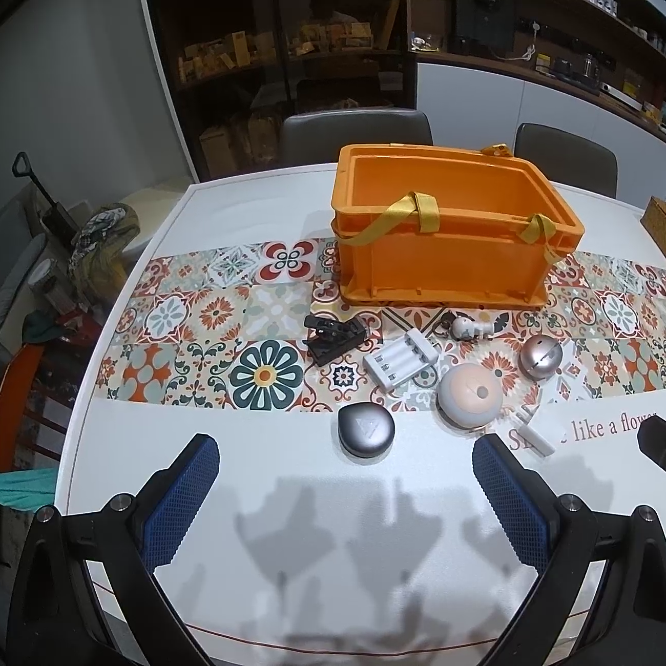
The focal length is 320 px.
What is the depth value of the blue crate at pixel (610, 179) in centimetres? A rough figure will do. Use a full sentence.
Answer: I don't see a blue crate.
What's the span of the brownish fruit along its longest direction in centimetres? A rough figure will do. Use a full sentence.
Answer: I can't spot any brownish fruit.
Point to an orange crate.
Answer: (444, 259)
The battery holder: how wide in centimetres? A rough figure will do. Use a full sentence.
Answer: From the image, the width of the battery holder is estimated at 5 cm.
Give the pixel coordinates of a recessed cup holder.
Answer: This photo doesn't show any recessed cup holder.
